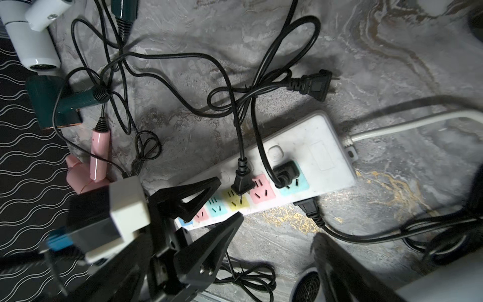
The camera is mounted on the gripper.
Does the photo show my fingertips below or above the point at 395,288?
above
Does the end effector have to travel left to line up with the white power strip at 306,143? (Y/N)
N
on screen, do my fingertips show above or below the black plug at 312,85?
below
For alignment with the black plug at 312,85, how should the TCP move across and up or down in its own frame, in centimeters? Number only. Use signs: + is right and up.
+7.5, +6.5
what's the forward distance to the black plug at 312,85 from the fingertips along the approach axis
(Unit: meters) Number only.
0.110
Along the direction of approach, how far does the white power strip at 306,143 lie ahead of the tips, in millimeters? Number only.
99
